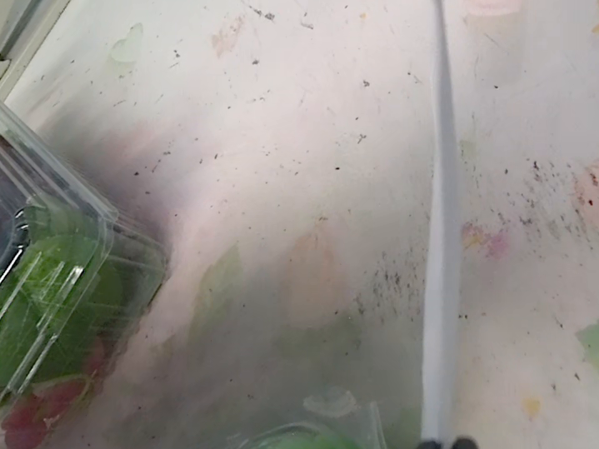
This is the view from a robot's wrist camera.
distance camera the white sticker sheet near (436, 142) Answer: Somewhere near 281 mm.
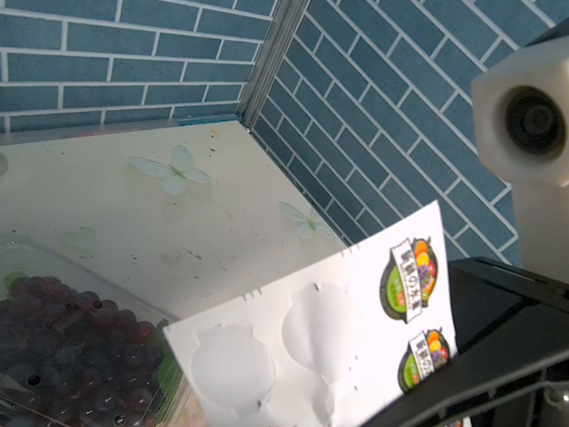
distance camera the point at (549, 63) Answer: Somewhere near 85 mm.
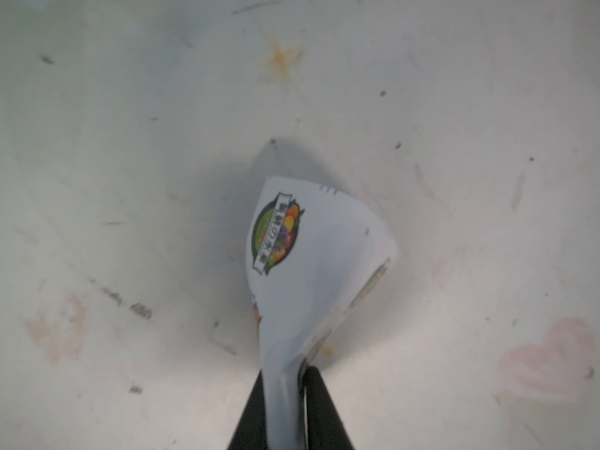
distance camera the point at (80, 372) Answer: Somewhere near 98 mm.
